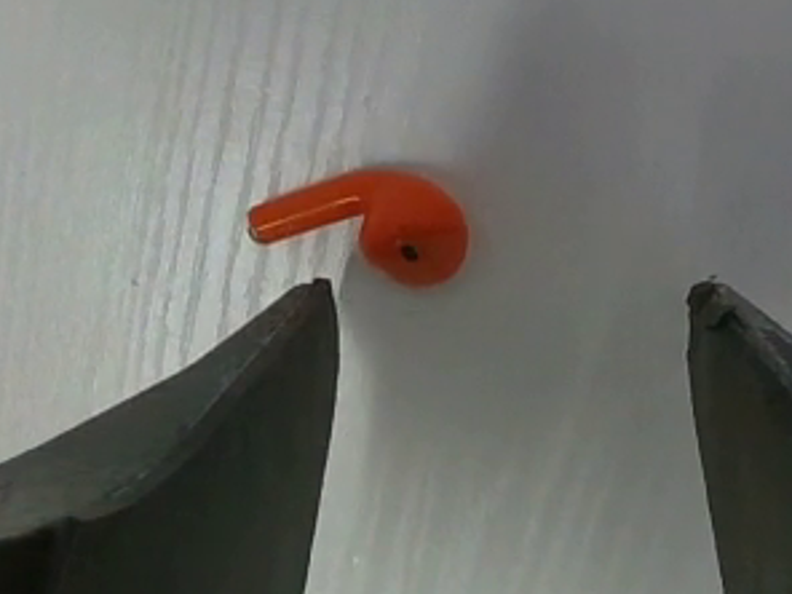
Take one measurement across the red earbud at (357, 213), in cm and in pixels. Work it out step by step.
Real size ≈ 2.8 cm
Edge pixels: (288, 194), (466, 245)
Apparent size = √((466 - 288)² + (245 - 194)²) = 185 px
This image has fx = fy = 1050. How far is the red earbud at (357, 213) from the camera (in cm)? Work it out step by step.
Distance from the camera = focal length × real size / apparent size = 1050 × 2.8 / 185 = 15.9 cm
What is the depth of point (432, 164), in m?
0.156
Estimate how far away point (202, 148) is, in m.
0.158
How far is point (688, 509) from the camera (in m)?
0.162
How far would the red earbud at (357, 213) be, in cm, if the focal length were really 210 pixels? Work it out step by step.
Distance from the camera = focal length × real size / apparent size = 210 × 2.8 / 185 = 3.2 cm
